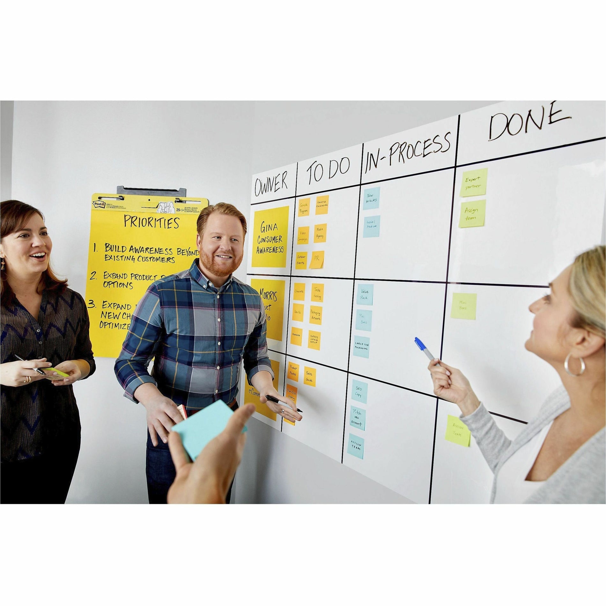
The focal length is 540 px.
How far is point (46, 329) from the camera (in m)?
2.005
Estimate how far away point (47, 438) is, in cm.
203.9
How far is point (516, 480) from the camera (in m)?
1.685
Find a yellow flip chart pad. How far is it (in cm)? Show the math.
Position in the image: (133, 257)
Endpoints: (92, 349), (165, 196)
Span in pixels = √((165 − 92)² + (349 − 196)²) = 170 px
Real span ≈ 68.9 cm
Distance = focal length × real span / span in pixels = 540 × 68.9 / 170 = 218.9 cm
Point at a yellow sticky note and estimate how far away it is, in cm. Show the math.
Position in the image: (272, 304)
Endpoints: (267, 280), (278, 340)
Span in pixels = √((278 − 267)² + (340 − 280)²) = 61 px
Real span ≈ 28.9 cm
Distance = focal length × real span / span in pixels = 540 × 28.9 / 61 = 255.8 cm
